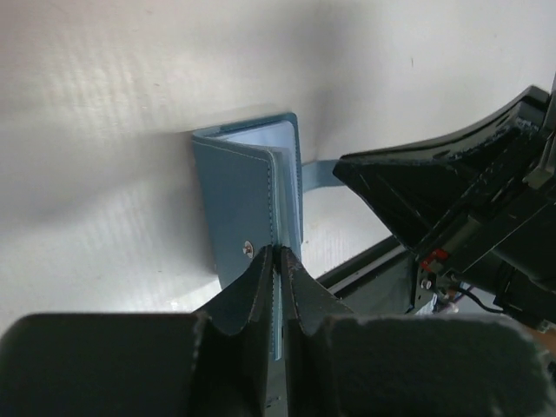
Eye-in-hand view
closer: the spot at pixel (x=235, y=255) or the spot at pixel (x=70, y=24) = the spot at pixel (x=70, y=24)
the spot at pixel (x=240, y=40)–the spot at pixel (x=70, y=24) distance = 9 centimetres
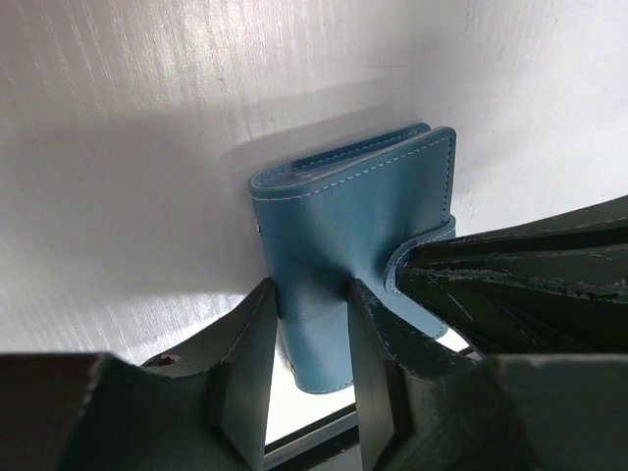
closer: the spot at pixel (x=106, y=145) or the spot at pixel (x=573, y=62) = the spot at pixel (x=106, y=145)
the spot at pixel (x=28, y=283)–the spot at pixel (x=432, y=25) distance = 15 centimetres
